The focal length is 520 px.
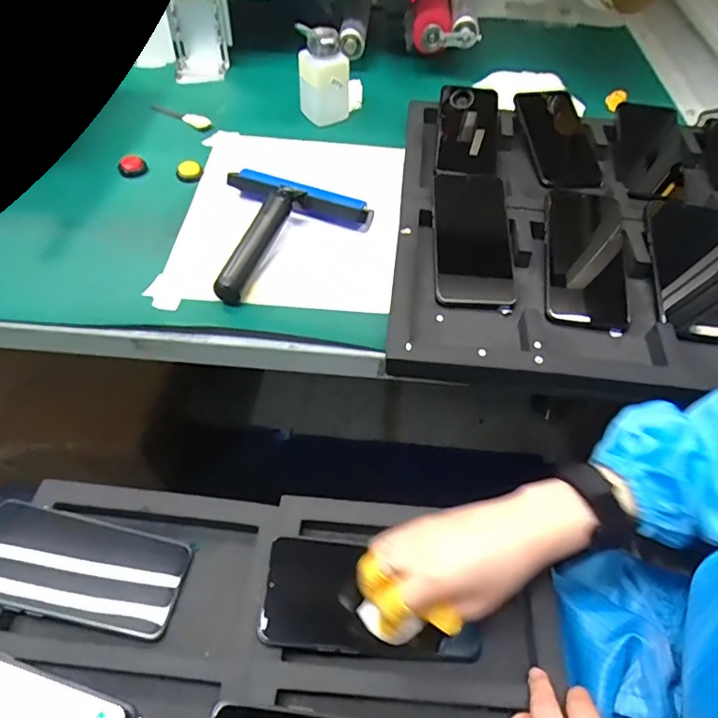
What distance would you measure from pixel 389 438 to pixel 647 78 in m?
0.876

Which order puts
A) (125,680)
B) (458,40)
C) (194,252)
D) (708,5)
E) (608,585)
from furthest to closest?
(708,5)
(458,40)
(194,252)
(608,585)
(125,680)

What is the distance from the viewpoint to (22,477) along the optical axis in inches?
38.04

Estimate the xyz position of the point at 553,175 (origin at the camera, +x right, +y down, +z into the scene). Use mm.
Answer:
(390, -369, 1048)

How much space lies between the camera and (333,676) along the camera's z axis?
14.33 inches

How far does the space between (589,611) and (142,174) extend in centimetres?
65.8

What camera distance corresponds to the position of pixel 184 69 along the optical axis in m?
0.815

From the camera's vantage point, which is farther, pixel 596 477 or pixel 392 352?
pixel 392 352

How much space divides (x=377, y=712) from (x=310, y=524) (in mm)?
138

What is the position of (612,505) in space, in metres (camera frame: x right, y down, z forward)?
(0.168, 0.097, 0.346)

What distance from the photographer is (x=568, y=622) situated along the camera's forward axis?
0.413 m

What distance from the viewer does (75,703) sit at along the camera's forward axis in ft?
1.234

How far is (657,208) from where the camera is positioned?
1.933 feet

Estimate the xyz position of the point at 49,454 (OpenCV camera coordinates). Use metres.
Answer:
(-0.549, 0.169, 0.926)

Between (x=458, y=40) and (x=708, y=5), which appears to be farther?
(x=708, y=5)

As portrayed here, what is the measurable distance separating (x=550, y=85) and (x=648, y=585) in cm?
73.7

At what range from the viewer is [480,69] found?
1043mm

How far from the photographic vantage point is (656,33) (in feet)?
3.180

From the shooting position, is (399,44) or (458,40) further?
(399,44)

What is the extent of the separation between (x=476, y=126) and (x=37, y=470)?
1072 mm

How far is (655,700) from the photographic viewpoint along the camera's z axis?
1.184 feet

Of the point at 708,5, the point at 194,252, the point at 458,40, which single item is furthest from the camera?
the point at 708,5

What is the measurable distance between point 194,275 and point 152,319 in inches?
2.49
